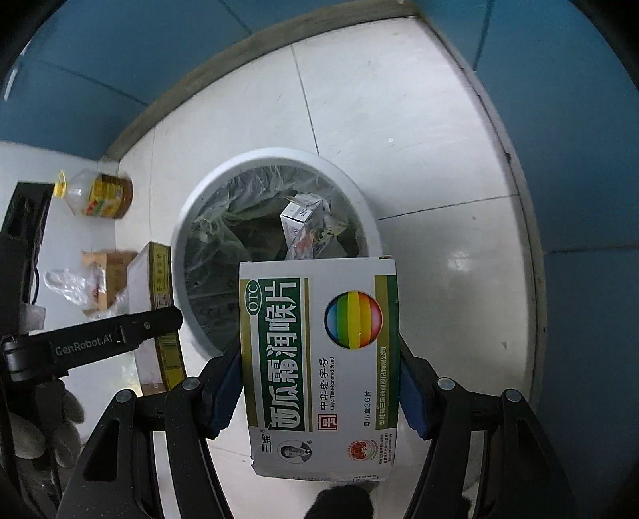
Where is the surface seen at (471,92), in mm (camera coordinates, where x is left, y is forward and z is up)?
(-310, 333, 363)

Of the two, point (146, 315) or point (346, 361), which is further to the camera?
point (146, 315)

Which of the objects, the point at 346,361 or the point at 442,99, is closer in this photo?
the point at 346,361

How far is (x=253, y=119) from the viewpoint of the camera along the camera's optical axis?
0.506m

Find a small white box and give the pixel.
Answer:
(297, 213)

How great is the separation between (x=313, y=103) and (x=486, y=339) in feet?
1.946

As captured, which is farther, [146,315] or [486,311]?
[486,311]

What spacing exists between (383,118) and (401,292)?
33.5 cm

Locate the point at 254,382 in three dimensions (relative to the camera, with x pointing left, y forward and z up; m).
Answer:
(0.027, 0.093, -0.047)

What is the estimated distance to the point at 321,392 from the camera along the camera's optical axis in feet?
0.295

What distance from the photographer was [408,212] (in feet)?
1.335

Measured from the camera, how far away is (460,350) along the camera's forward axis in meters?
0.385

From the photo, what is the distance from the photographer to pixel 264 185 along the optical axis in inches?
10.37

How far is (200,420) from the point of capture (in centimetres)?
6.1

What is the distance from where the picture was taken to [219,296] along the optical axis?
30.9 centimetres

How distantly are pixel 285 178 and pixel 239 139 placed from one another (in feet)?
1.267

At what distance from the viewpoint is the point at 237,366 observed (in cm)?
9.2

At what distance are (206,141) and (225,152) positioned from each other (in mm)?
98
